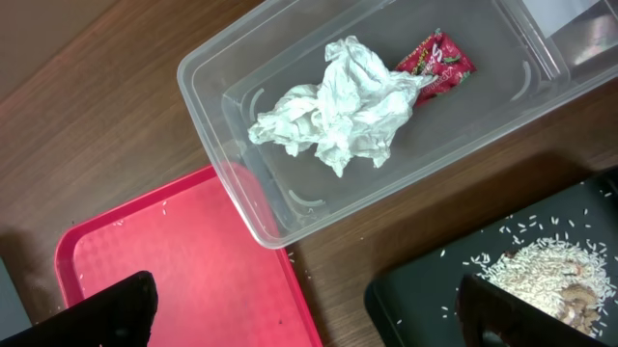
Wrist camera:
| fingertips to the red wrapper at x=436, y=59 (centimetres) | 13 right, 5 up and 26 forward |
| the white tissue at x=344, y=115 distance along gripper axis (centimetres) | 23 |
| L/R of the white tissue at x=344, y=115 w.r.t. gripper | right |
